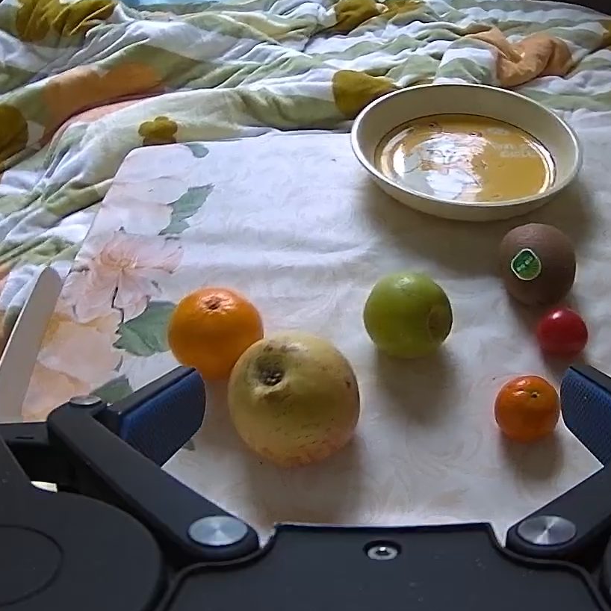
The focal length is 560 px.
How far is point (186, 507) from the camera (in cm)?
6.5
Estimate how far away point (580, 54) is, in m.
1.074
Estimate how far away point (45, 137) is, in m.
0.881
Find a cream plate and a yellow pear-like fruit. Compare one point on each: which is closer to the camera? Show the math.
Cream plate: at (462, 152), depth ~ 49.2 cm
Yellow pear-like fruit: at (292, 388), depth ~ 25.6 cm
Depths: 25.6 < 49.2
Closer: yellow pear-like fruit
